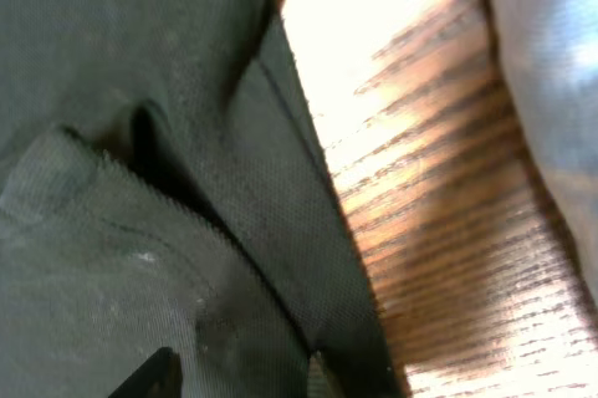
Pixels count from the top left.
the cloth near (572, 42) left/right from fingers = right: 3.8 cm
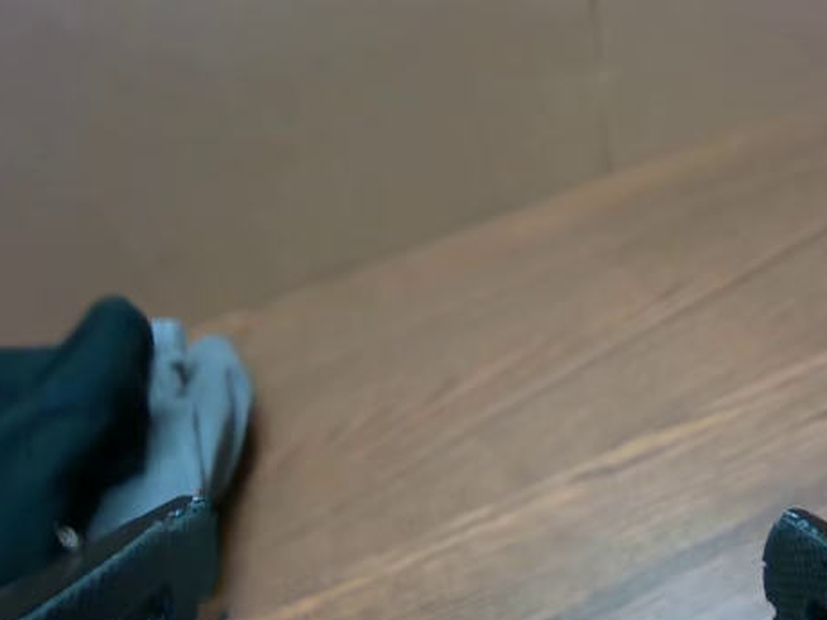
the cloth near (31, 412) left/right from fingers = left: 18.9 cm
